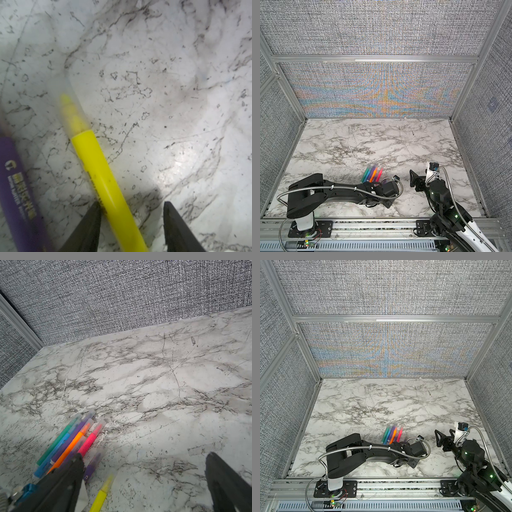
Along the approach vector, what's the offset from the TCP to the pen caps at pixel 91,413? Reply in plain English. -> Looking down the gripper's axis, the fingertips are behind the pen caps at pixel 91,413 by 22.6 centimeters.
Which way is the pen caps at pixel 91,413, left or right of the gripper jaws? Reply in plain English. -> Measured against the claw, the pen caps at pixel 91,413 lies left.
